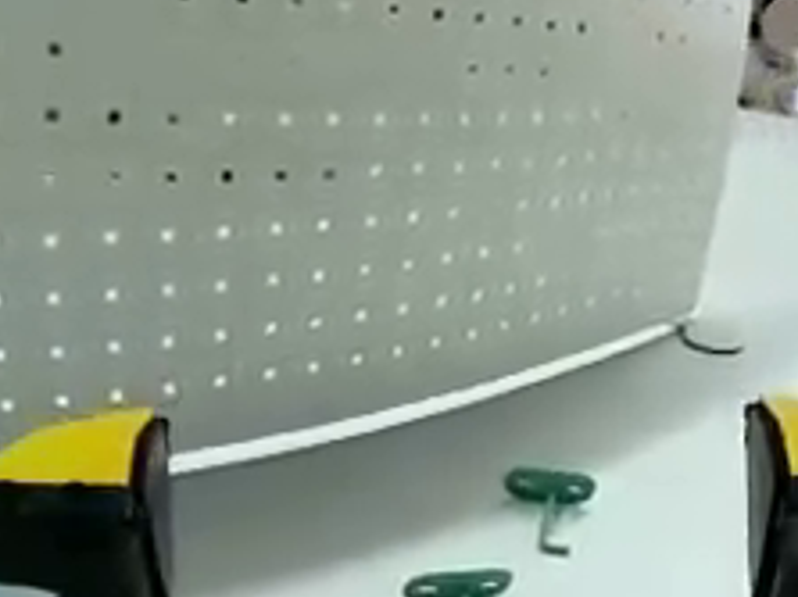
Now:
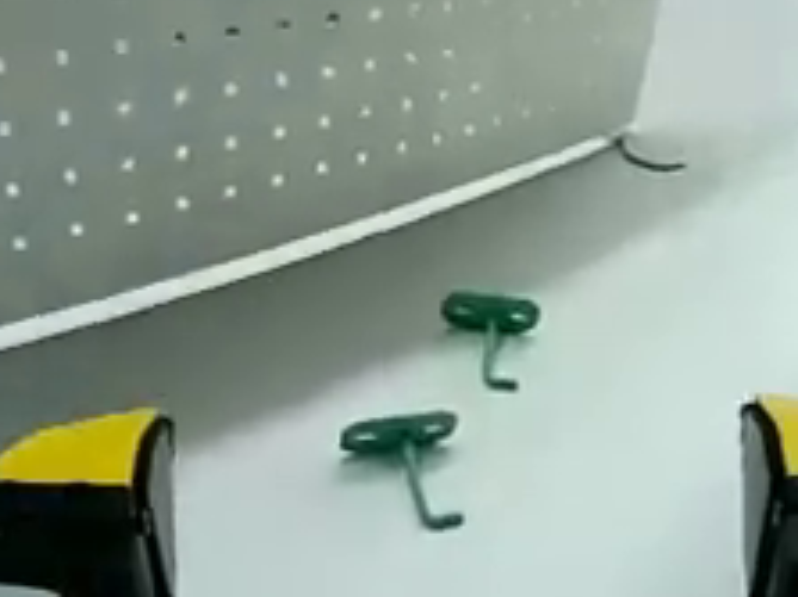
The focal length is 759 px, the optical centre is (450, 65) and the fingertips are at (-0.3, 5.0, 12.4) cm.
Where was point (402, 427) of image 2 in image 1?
[461, 582]
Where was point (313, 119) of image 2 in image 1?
[388, 293]
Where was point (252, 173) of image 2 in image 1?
[329, 341]
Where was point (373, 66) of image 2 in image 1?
[446, 240]
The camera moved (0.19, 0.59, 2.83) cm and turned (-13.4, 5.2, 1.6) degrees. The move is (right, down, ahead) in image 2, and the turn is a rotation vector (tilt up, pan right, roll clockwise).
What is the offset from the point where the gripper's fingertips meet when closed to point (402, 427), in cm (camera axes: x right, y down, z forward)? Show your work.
In image 1: (461, 582)
Lens distortion: too large to triangulate
Depth by eye: about 25.4 cm
Right of the camera: about -1.7 cm
Down from the camera: about 13.2 cm
Offset = (right, down, depth) - fingertips = (-1.7, 13.2, 25.4) - (-0.3, 5.0, 12.4) = (-1.4, 8.2, 13.0) cm
Between the fingers? no
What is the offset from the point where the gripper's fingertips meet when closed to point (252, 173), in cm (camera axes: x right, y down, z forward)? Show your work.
In image 1: (329, 341)
Lens distortion: noticeable, but triangulation still works here
With the camera's turn undone = (329, 341) rotated by (13.4, -5.2, -1.6) degrees = (271, 160)
Shift in x = 271 - 252 = 19 px
Pixels from centre = 271 - 450 = -179 px
Depth = (focal length * move right - pixels from centre * move ahead) / shift = (759 * 0.19 - (-179) * 2.83) / 19 = (144.21 - (-506.57)) / 19 = 650.78 / 19 = 34.3 cm
Right of the camera: about -9.2 cm
Down from the camera: about 5.1 cm
Offset = (right, down, depth) - fingertips = (-9.2, 5.1, 34.3) - (-0.3, 5.0, 12.4) = (-8.9, 0.1, 21.9) cm
Between the fingers? no
